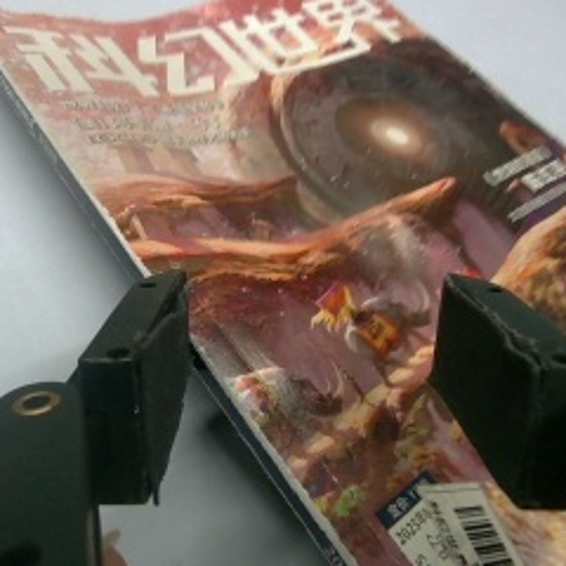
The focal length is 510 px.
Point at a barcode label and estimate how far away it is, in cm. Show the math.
Pixel: (446, 531)
Opposite edges: (383, 522), (498, 522)
Apparent size = 498 − 383 = 115 px
Physical size ≈ 2.1 cm
Distance from the camera = focal length × physical size ÷ apparent size = 510 × 2.1 ÷ 115 = 9.3 cm
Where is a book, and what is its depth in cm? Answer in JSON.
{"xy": [293, 159], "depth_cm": 17.4}
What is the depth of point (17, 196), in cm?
14.9
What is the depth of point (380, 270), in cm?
15.1
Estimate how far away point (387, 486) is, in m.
0.094
